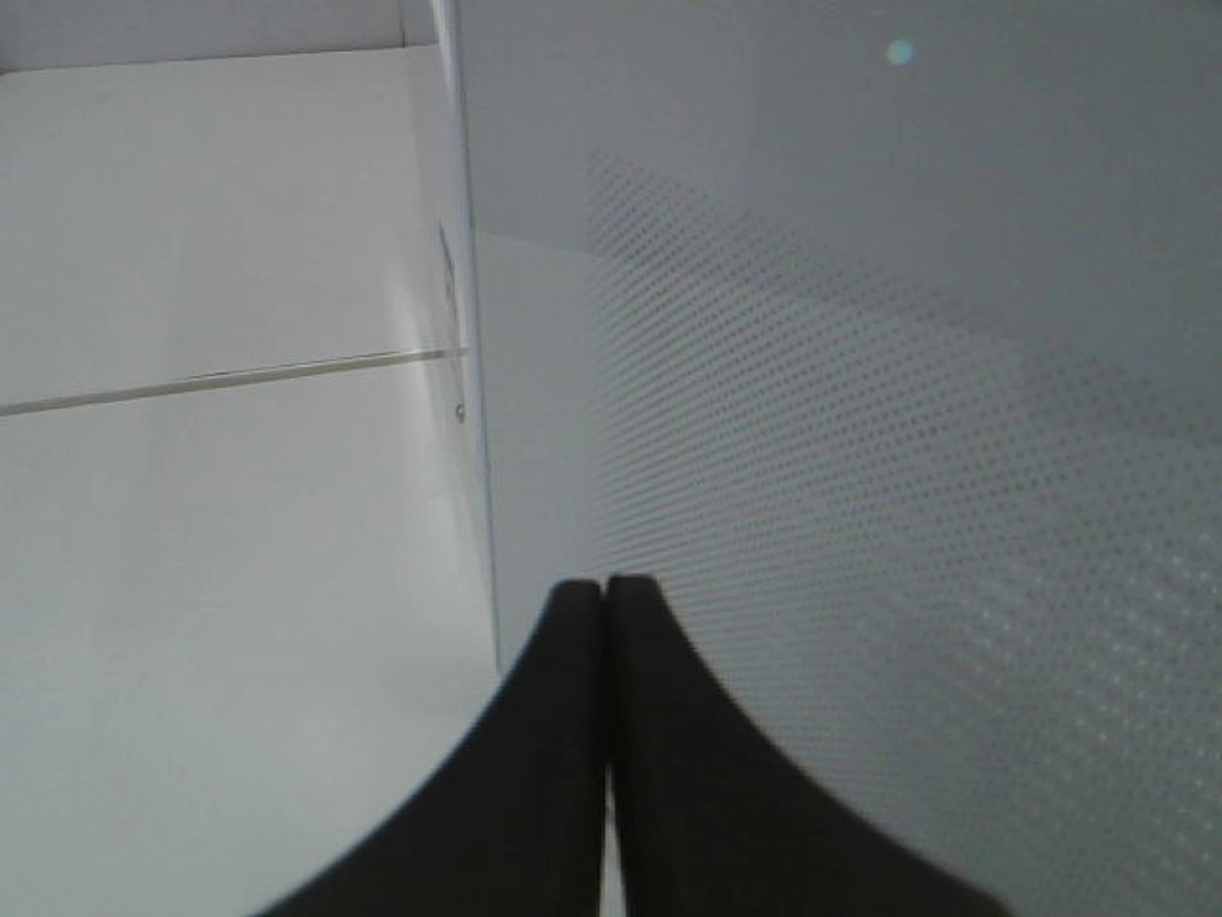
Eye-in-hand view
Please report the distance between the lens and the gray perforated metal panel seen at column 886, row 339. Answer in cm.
Somewhere near 14.8 centimetres.

